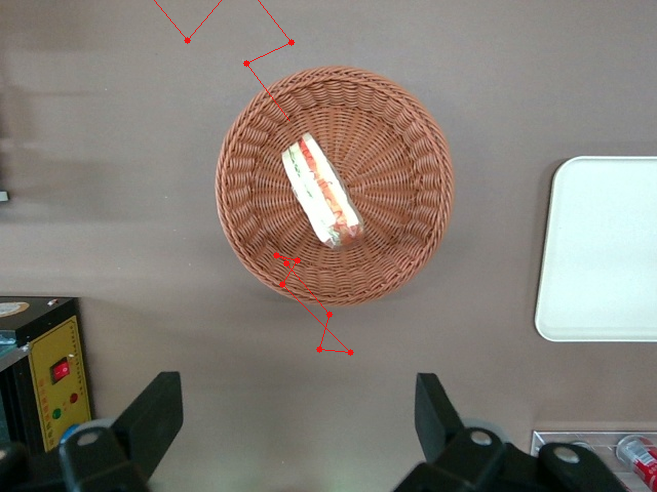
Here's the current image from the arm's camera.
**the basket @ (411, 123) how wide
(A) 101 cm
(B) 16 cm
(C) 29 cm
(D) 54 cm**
(C)

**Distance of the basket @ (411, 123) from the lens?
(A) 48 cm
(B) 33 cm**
(A)

